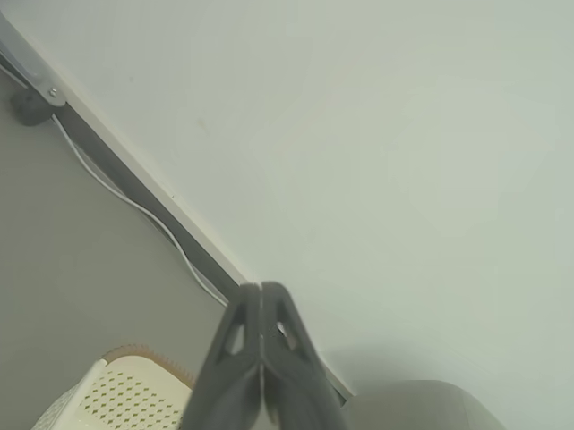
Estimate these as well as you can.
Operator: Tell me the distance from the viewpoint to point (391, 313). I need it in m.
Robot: Point (391, 313) sits about 0.861 meters away.
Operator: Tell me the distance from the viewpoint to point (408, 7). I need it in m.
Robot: Point (408, 7) sits about 0.623 meters away.
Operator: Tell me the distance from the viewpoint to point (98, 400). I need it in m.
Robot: Point (98, 400) sits about 0.493 meters away.
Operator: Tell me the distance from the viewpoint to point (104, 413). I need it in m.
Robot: Point (104, 413) sits about 0.504 meters away.
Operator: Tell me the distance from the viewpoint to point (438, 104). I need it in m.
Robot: Point (438, 104) sits about 0.672 meters away.
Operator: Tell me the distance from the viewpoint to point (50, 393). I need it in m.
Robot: Point (50, 393) sits about 0.494 meters away.
